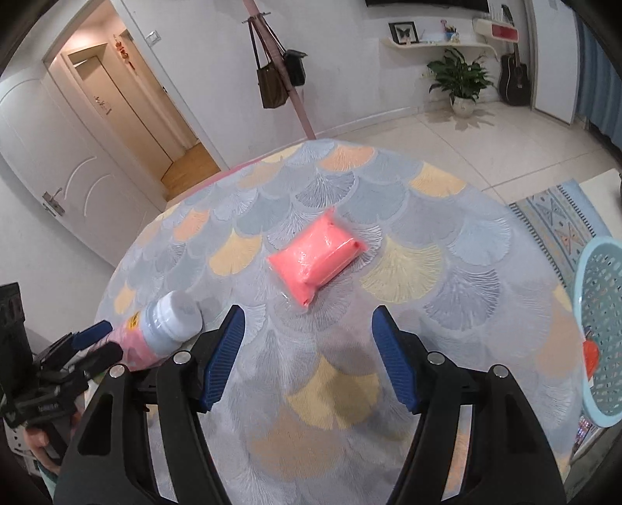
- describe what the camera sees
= A wide-angle view of a room with black and blue gripper fingers over a scallop-patterned surface holding a pink packet and a white-capped container, with doors, a plant and a wall shelf behind.
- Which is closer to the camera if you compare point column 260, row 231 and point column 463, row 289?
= point column 463, row 289
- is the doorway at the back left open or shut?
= open
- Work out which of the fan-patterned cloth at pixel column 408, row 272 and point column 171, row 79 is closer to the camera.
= fan-patterned cloth at pixel column 408, row 272
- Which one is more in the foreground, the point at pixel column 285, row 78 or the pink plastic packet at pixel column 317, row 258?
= pink plastic packet
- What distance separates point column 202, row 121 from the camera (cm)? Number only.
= 130.5
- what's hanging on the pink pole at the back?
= a brown bag and a black bag
